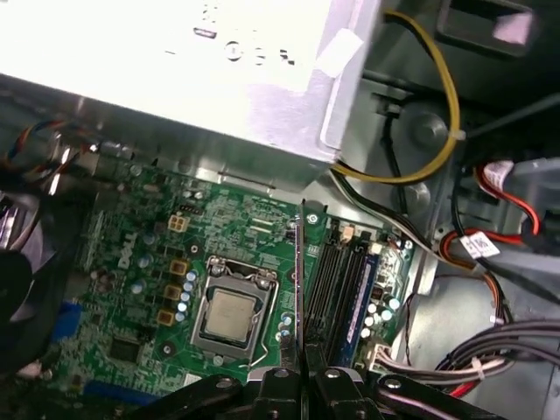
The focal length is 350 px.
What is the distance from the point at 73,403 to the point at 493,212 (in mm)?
319

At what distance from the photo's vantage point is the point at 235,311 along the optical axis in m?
0.242

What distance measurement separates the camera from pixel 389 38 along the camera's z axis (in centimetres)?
20.2

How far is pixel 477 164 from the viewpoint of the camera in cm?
21.4

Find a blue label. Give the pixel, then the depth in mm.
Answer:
(363, 297), 231 mm

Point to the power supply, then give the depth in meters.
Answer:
[218,61], 0.109 meters

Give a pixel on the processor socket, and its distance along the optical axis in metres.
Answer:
(229,316), 0.242 metres

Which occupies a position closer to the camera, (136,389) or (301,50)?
(301,50)

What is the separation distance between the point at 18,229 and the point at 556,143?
26.2 centimetres

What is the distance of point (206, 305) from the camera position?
24.2cm

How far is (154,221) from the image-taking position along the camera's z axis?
0.811 feet

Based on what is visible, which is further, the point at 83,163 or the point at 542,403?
the point at 542,403

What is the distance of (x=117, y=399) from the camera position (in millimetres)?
234

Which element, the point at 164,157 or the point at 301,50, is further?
the point at 164,157

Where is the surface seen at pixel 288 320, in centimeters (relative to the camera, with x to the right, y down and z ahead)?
(0.7, 7.5, 24.7)

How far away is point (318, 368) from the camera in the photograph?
0.114 m

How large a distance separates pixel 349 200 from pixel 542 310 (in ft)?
0.439

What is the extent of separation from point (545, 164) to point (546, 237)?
0.037 metres

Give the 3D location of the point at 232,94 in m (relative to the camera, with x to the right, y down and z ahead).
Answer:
(-0.015, -0.038, 0.109)

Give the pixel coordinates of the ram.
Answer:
[303,272]

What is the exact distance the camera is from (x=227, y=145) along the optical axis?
13.2cm
